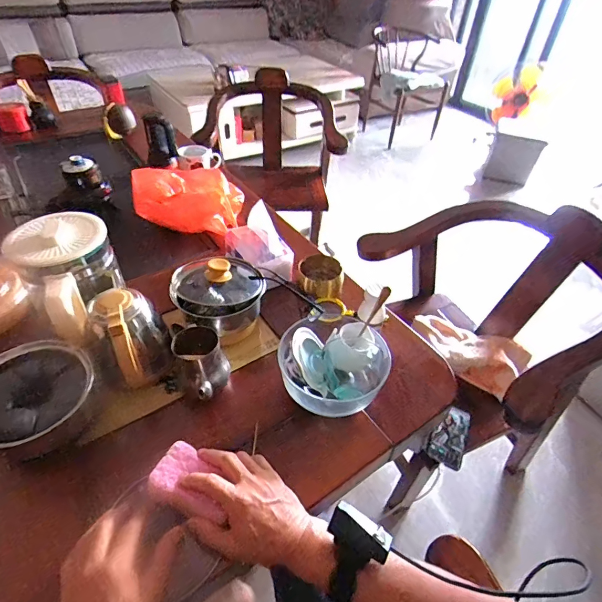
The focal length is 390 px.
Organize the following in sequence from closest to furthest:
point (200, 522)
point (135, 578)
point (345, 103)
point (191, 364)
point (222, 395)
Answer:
point (135, 578) → point (200, 522) → point (191, 364) → point (222, 395) → point (345, 103)

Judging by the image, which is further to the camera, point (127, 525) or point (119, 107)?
point (119, 107)

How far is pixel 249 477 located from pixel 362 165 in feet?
7.54

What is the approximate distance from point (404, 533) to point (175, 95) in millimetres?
2275

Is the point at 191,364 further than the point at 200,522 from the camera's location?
Yes

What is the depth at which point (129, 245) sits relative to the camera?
3.344 ft

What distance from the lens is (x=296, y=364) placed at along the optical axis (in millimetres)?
594

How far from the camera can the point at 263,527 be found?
456 millimetres

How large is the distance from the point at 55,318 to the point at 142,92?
219.3 centimetres

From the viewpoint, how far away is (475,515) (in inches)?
43.61

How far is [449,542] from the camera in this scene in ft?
1.80

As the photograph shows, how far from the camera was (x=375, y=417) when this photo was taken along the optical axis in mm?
624

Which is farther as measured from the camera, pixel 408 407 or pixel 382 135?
pixel 382 135

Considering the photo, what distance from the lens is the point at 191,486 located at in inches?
18.83

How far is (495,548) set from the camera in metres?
1.10

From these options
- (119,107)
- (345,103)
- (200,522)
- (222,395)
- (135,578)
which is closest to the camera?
(135,578)

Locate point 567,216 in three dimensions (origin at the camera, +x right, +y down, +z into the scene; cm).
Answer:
(57.6, -18.2, 84.8)

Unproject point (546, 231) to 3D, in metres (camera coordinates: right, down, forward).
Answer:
(0.578, -0.163, 0.925)

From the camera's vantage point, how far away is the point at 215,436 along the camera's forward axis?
2.154ft

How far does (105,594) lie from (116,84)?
1.43 m

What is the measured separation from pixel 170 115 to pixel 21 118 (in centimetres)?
97.1

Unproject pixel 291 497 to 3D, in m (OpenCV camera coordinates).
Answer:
(-0.012, 0.252, 0.505)

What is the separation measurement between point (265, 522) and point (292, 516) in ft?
0.13
